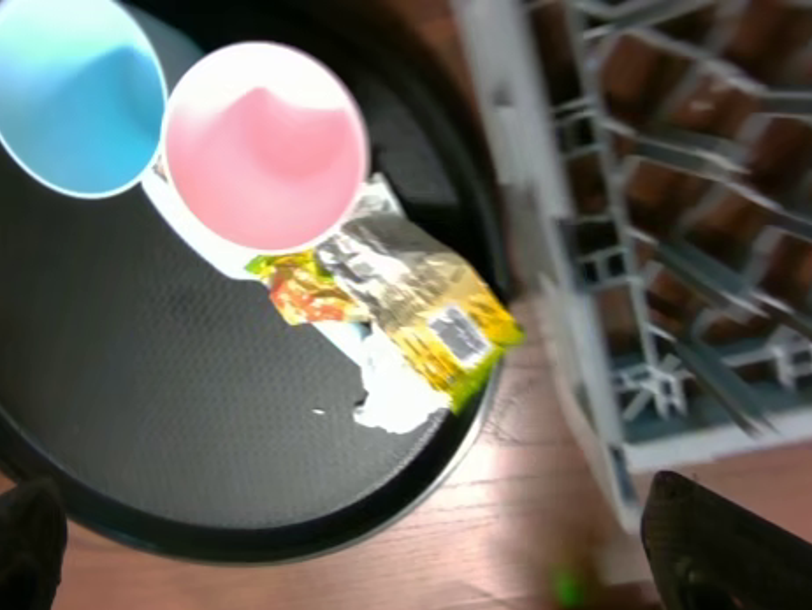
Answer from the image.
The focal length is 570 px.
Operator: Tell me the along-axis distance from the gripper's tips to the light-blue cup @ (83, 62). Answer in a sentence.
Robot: In the pointing direction, the distance still to close between the jaws and the light-blue cup @ (83, 62) is 20.9 cm.
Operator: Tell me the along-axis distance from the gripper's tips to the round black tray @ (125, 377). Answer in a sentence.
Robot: In the pointing direction, the distance still to close between the jaws and the round black tray @ (125, 377) is 23.6 cm.
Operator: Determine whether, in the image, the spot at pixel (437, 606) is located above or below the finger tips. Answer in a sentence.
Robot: In the image, the spot at pixel (437, 606) is below the finger tips.
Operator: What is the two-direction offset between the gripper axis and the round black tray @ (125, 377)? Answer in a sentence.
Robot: The alignment correction needed for the round black tray @ (125, 377) in the end effector's frame is 14.5 cm left and 11.4 cm down.
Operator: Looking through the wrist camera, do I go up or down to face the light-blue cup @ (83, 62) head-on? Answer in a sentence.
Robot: In this camera frame, the fingers aim at the light-blue cup @ (83, 62) once they move up.
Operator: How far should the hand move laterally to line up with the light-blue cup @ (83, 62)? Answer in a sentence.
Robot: With respect to the gripper tips, the lateral displacement of the light-blue cup @ (83, 62) is 12.4 cm left.
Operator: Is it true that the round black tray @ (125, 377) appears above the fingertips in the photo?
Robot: Yes.
